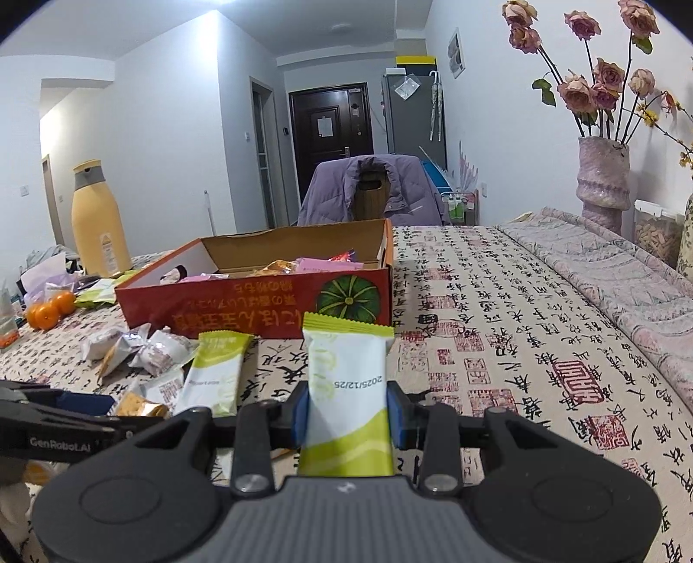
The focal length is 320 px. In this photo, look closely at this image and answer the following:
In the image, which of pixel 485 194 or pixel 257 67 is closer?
pixel 485 194

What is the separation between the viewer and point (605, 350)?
0.787 feet

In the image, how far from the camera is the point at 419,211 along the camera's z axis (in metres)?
1.209

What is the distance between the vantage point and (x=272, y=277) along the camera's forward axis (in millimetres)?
288

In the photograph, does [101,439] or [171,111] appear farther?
[171,111]

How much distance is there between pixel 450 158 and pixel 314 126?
2.603 m

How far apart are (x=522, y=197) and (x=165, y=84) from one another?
3.200m

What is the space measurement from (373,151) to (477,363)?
479.8 cm

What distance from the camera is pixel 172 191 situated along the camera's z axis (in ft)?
8.713

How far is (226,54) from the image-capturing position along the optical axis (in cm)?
221.7

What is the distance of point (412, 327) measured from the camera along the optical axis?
1.060 feet

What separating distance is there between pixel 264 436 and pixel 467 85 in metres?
2.363

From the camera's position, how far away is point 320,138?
14.210ft

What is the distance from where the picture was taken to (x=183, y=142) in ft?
7.992

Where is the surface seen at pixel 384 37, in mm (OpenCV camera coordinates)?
(492, -3721, 3136)

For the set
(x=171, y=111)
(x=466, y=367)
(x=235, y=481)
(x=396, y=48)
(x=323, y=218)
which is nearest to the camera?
(x=235, y=481)

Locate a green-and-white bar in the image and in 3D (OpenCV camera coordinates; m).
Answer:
(347, 390), at (0.000, 0.033, 0.134)

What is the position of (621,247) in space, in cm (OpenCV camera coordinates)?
(50.9, -12.2, 42.8)
